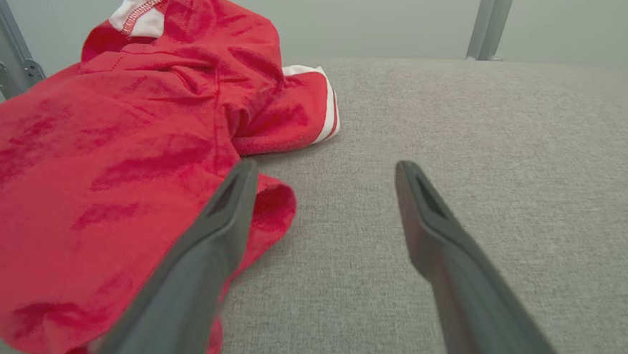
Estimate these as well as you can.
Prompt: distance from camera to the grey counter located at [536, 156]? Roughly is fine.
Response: About 10 inches.

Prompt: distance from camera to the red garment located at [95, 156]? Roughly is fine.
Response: About 7 inches.

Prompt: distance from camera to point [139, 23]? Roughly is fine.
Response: About 10 inches.

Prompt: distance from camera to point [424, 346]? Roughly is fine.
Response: About 7 inches.

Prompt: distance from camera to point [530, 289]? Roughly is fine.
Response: About 7 inches.

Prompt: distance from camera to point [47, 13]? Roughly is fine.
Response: About 24 inches.

